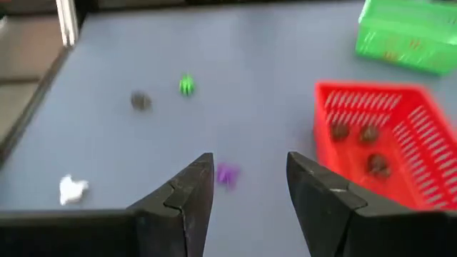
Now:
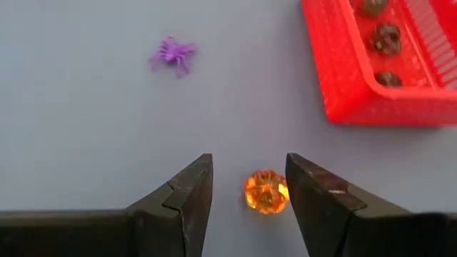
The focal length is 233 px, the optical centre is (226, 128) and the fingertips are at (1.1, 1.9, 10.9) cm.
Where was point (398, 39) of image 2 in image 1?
[386, 169]
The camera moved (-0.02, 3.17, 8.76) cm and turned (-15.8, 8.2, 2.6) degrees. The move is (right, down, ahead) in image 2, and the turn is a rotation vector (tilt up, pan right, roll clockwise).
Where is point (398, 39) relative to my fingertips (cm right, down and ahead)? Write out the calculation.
Match in image 1: (386, 169)
Lens distortion: small
Without the rotation = (386, 169) rotated by (15.8, -8.2, -2.6) degrees = (340, 98)
Disparity in y = 98 - 39 = 59 px
Pixels from centre = 98 - 128 = -30 px
Depth = (focal length * move down - pixels from centre * move ahead) / disparity = (233 * 3.17 - (-30) * 8.76) / 59 = (738.61 - (-262.8)) / 59 = 1001.41 / 59 = 17.0 cm
Right of the camera: about 12.8 cm
Down from the camera: about -6.5 cm
From the fingertips = (right, down, depth) - fingertips = (12.8, -6.5, 17.0) - (1.1, 1.9, 10.9) = (11.7, -8.4, 6.1) cm
Between the fingers? no
